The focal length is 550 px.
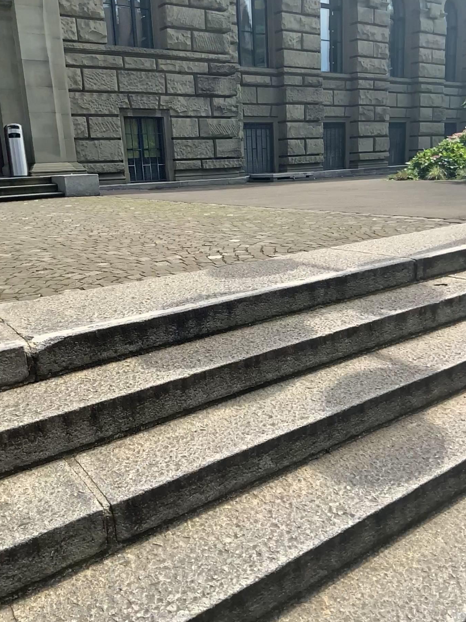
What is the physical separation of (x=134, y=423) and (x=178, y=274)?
127 cm

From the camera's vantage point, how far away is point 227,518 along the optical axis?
165 cm

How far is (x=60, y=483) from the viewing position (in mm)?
1620

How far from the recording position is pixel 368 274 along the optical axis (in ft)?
9.70

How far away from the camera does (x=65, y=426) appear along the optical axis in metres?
1.73

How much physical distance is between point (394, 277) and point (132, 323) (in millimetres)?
1554

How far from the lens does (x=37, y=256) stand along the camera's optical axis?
3.60 m

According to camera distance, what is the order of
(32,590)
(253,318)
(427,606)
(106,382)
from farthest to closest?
(253,318)
(106,382)
(427,606)
(32,590)

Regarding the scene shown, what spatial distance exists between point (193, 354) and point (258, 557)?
0.87m

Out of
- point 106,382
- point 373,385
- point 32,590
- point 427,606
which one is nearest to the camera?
point 32,590

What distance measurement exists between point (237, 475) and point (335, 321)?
3.34 feet

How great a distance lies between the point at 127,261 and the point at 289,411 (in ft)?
5.92

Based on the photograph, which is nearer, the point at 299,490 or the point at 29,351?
the point at 299,490

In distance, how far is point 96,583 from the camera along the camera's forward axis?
4.68 feet

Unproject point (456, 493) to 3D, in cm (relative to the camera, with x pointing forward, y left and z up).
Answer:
(180, -74, -60)

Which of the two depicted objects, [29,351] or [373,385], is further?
[373,385]

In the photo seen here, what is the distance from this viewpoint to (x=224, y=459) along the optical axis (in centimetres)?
170

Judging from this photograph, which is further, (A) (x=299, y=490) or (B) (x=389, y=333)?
(B) (x=389, y=333)

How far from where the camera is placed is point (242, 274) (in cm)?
288

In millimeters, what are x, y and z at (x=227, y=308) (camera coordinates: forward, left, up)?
(2410, 25, 12)

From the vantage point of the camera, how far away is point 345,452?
6.42 feet

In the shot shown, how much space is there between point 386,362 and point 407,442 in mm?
446

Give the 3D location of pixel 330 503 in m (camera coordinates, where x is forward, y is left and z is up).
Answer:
(1.71, -0.30, -0.60)
